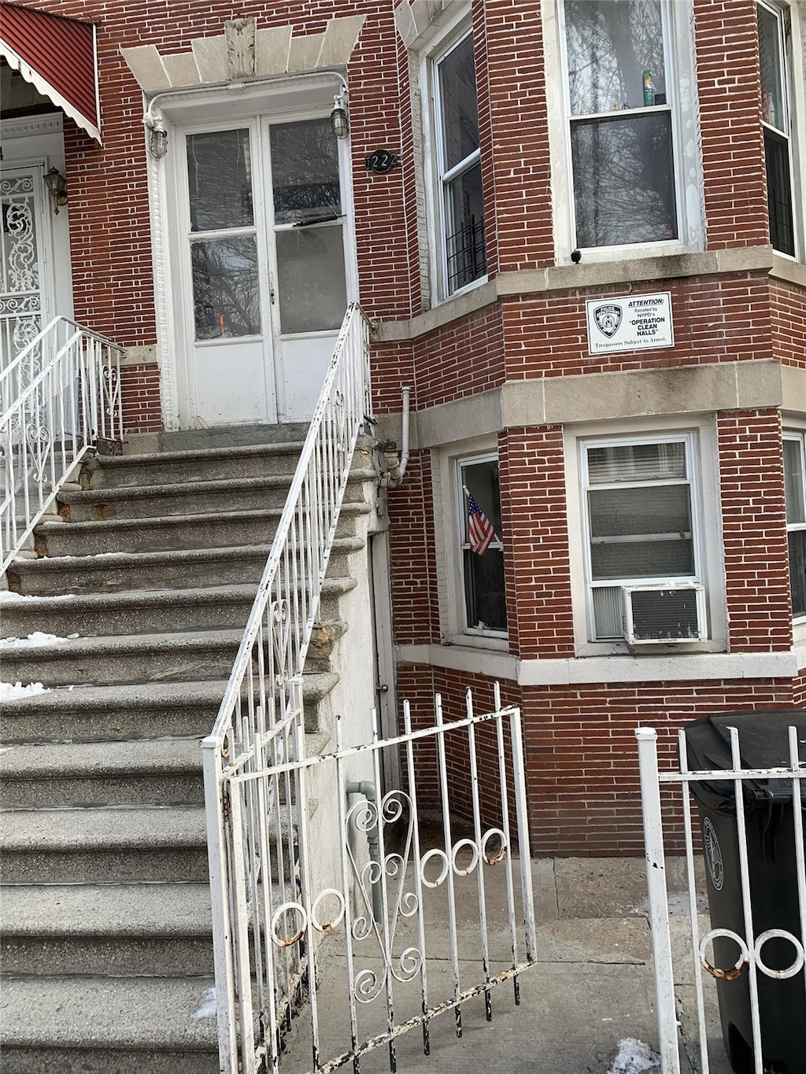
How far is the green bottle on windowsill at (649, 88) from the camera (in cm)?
602.0
